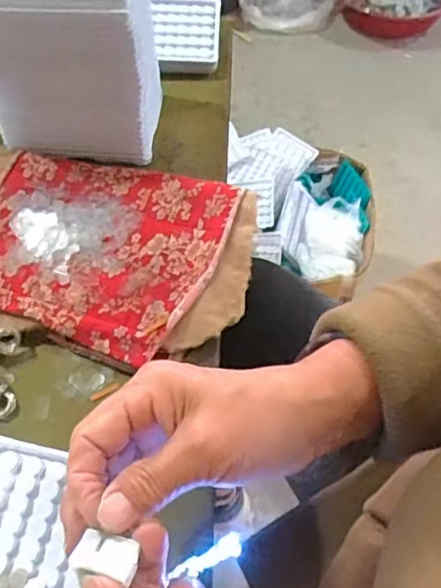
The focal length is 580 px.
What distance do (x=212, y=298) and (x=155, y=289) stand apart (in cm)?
4.3

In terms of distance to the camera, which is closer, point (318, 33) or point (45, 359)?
point (45, 359)

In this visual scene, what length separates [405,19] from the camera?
1705 mm

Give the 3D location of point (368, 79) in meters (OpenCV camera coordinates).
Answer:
(0.407, -0.593, 1.662)

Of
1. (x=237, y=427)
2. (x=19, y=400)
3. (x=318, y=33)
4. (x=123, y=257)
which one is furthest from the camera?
(x=318, y=33)

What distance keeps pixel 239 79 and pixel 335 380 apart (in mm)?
1462

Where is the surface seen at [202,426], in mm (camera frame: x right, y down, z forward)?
(-8, 59, 257)

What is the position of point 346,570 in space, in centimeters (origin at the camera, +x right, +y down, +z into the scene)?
(8.2, 18.2, 38.7)

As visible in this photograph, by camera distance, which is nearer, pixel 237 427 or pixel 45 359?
pixel 237 427

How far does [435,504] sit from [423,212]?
3.902 ft

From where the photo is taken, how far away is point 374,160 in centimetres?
147.7

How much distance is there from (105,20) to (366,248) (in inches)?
27.80

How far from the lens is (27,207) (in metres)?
0.46

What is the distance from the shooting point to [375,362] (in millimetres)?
282

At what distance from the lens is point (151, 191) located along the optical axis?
1.547 ft

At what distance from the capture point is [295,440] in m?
0.27

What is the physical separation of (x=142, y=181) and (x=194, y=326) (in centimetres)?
13.8

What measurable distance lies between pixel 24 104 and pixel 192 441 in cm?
33.4

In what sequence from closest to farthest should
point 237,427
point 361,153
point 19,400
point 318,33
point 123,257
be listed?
1. point 237,427
2. point 19,400
3. point 123,257
4. point 361,153
5. point 318,33

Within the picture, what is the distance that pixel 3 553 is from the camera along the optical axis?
1.085 ft

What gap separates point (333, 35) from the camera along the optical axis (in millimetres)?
1730

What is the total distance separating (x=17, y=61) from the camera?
428 mm
